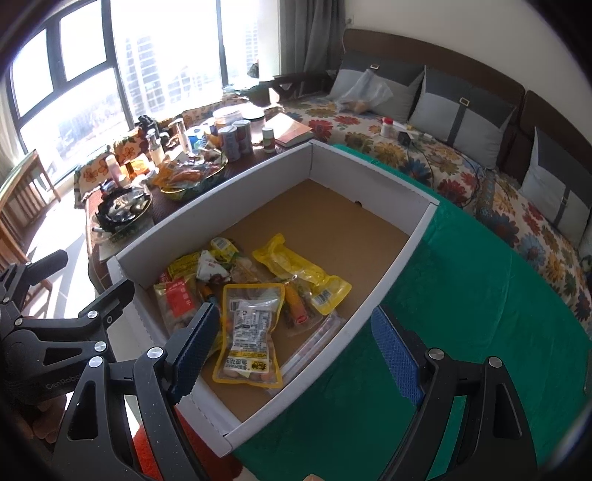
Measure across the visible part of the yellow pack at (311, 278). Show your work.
Actual size ≈ 14.0 cm
Endpoints: (267, 242), (340, 302)
Size in the image = √((340 - 267)² + (302 - 242)²) = 94 px
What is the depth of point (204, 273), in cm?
30.7
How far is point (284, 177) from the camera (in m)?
0.443
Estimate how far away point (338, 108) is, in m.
1.109
